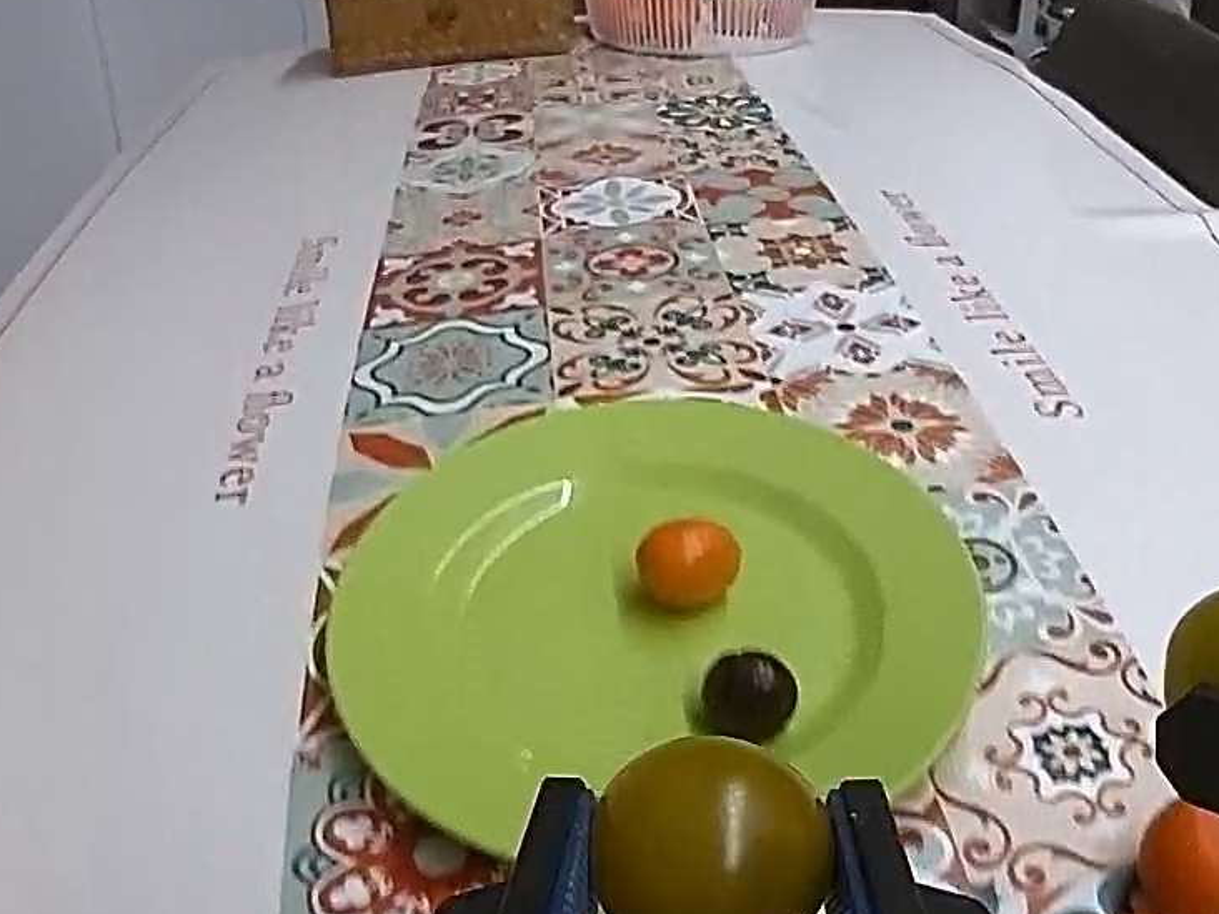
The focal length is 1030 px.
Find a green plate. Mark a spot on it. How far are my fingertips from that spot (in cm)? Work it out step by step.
Where the fingertips would meet: at (707, 815), depth ≈ 13.1 cm
Green plate: at (493, 646), depth ≈ 34.3 cm
Ahead = object depth - fingertip depth = 34.3 - 13.1 = 21.2 cm
Right of the fingertips ≈ -7.3 cm
Down from the fingertips ≈ -0.1 cm
Straight-line distance = √(ahead² + right² + down²) = √(21.2² + (-7.3)² + (-0.1)²) = 22.4 cm
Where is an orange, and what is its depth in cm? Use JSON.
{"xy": [1206, 863], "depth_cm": 25.0}
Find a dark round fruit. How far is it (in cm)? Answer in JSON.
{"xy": [743, 691], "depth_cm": 30.5}
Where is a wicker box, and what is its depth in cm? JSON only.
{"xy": [457, 7], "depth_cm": 90.0}
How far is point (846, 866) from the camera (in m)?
0.108
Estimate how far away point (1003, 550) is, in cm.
38.9
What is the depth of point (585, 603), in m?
0.359
